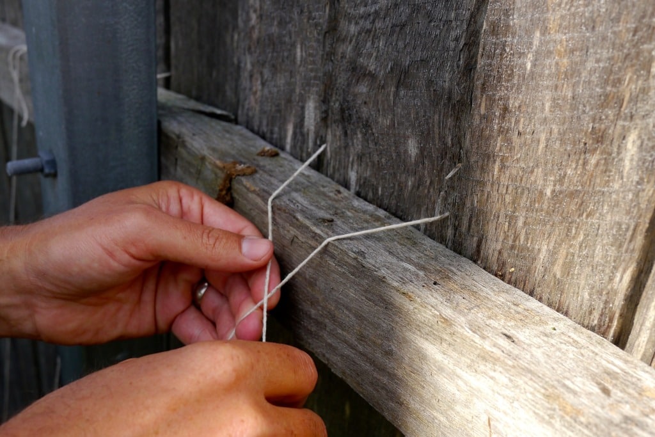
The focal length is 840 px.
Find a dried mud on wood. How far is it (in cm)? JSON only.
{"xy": [229, 178], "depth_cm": 51.1}
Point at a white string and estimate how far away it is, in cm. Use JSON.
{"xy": [326, 244], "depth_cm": 42.5}
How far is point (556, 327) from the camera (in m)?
0.36
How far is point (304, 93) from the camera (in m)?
0.49
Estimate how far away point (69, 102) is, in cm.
54.0
